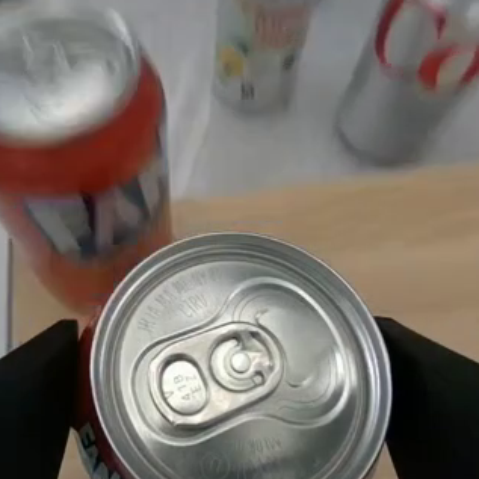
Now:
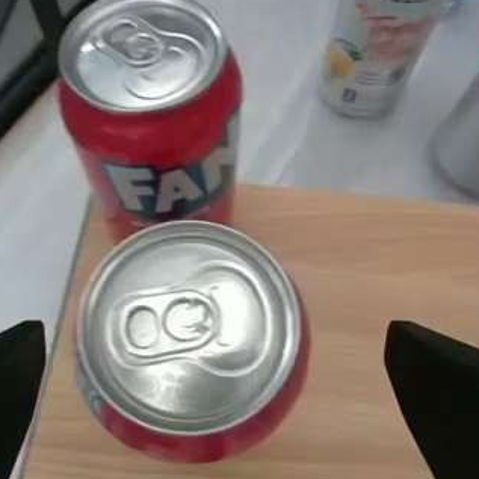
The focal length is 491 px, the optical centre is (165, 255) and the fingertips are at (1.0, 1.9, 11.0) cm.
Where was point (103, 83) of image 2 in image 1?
[7, 112]
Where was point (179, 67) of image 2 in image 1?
[88, 80]
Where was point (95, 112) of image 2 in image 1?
[3, 146]
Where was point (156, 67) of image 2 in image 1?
[63, 84]
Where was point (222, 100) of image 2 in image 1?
[148, 107]
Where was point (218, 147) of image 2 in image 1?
[153, 159]
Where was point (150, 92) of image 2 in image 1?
[63, 113]
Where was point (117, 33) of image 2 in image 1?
[10, 54]
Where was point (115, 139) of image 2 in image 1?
[33, 172]
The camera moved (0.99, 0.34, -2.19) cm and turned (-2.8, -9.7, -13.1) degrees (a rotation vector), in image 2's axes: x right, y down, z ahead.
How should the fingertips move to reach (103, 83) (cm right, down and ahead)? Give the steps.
In image 1: (7, 112)
Lens distortion: small
Corrected for the turn = (7, 112) rotated by (2.8, 9.7, 13.1) degrees = (130, 69)
Shift in x = 130 - 103 = 27 px
Pixels from centre = 130 - 165 = -35 px
Depth = (focal length * move right - pixels from centre * move ahead) / shift = (491 * 0.99 - (-35) * (-2.19)) / 27 = (486.09 - 76.65) / 27 = 409.44 / 27 = 15.2 cm
Right of the camera = (x - centre x) * depth / focal length = (103 - 165) * 15.2 / 491 = -1.9 cm
Down from the camera = (y - centre y) * depth / focal length = (83 - 255) * 15.2 / 491 = -5.3 cm
From the fingertips = (right, down, depth) - fingertips = (-1.9, -5.3, 15.2) - (1.0, 1.9, 11.0) = (-2.9, -7.2, 4.2) cm
Would the fingertips close on that exact spot? no
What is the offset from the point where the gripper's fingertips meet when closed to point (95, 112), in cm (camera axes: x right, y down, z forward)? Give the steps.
In image 1: (3, 146)
Lens distortion: small
Corrected for the turn = (3, 146) rotated by (2.8, 9.7, 13.1) degrees = (119, 101)
Shift in x = 119 - 95 = 24 px
Pixels from centre = 119 - 165 = -46 px
Depth = (focal length * move right - pixels from centre * move ahead) / shift = (491 * 0.99 - (-46) * (-2.19)) / 24 = (486.09 - 100.74) / 24 = 385.35 / 24 = 16.1 cm
Right of the camera = (x - centre x) * depth / focal length = (95 - 165) * 16.1 / 491 = -2.3 cm
Down from the camera = (y - centre y) * depth / focal length = (112 - 255) * 16.1 / 491 = -4.7 cm
From the fingertips = (right, down, depth) - fingertips = (-2.3, -4.7, 16.1) - (1.0, 1.9, 11.0) = (-3.3, -6.6, 5.1) cm
Would the fingertips close on that exact spot? no
